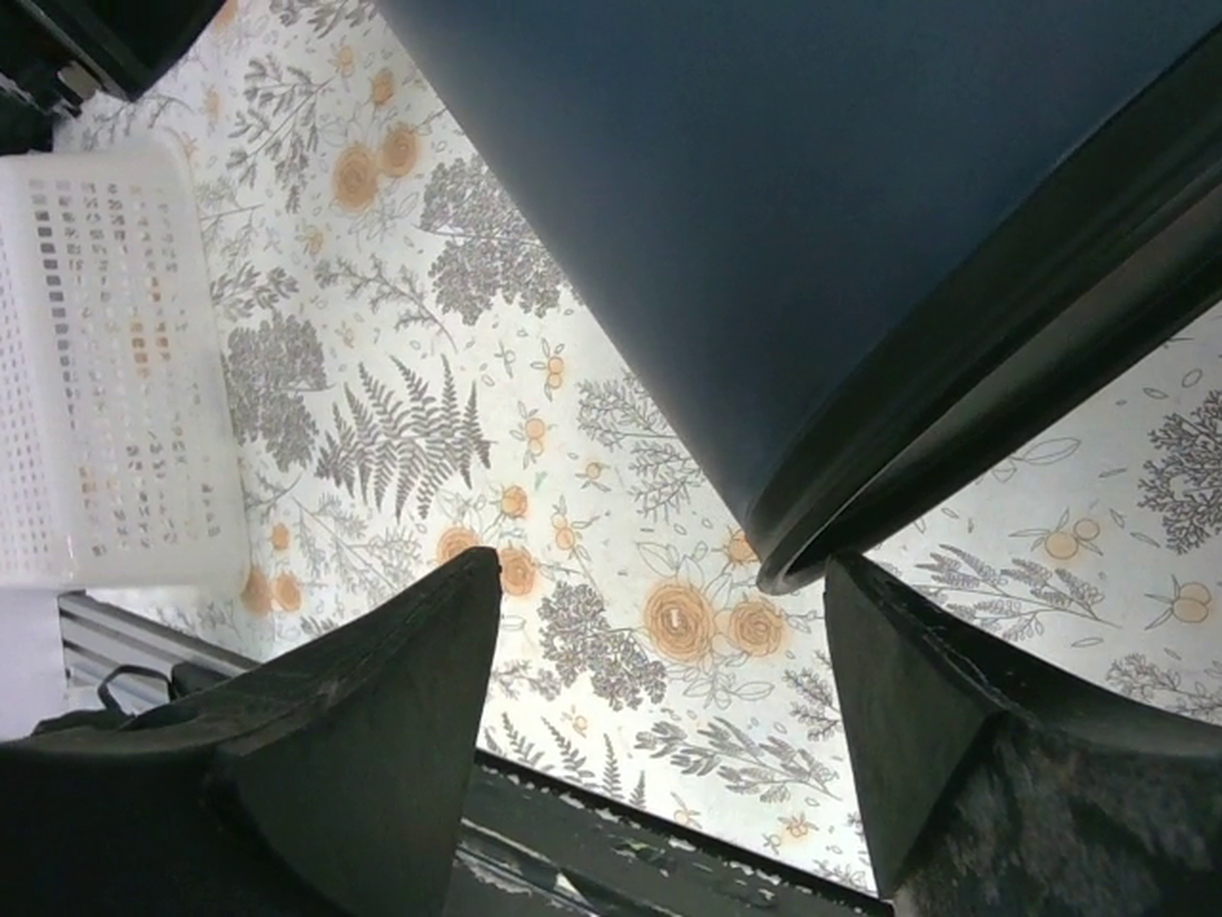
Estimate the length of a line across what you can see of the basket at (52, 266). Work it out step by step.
Physical size: about 27.8 cm
Opposite edges: (31, 155), (103, 584)
Size in the image = sqrt((103 - 31)^2 + (584 - 155)^2) = 435 px
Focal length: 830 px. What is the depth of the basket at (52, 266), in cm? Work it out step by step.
Distance = focal length * physical size / size in the image = 830 * 27.8 / 435 = 53.0 cm
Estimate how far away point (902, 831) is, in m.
0.102
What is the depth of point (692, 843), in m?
0.422
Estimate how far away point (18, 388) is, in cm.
52.9
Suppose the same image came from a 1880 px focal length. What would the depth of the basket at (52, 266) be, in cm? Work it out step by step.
Distance = focal length * physical size / size in the image = 1880 * 27.8 / 435 = 120.1 cm
